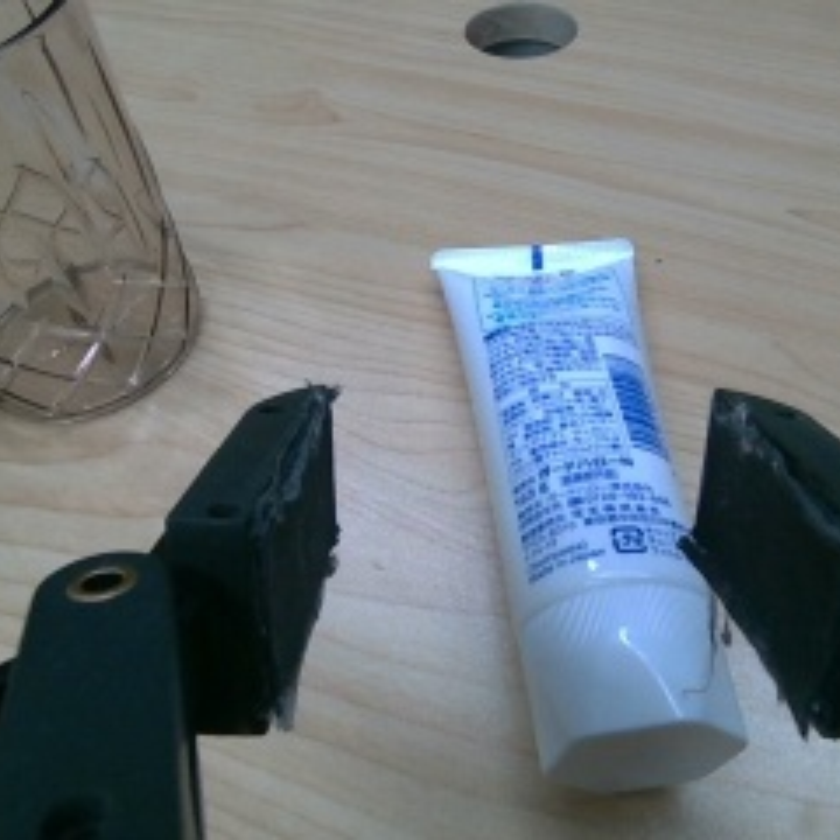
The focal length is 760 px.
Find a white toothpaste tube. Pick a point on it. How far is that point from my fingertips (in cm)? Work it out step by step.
Where the fingertips would meet: at (517, 464), depth ≈ 11.2 cm
White toothpaste tube: at (635, 715), depth ≈ 12.5 cm
Ahead = object depth - fingertip depth = 12.5 - 11.2 = 1.3 cm
Right of the fingertips ≈ 2.0 cm
Down from the fingertips ≈ 4.2 cm
Straight-line distance = √(ahead² + right² + down²) = √(1.3² + 2.0² + 4.2²) = 4.8 cm
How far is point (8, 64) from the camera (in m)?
0.145
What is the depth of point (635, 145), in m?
0.282
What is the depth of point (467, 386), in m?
0.217
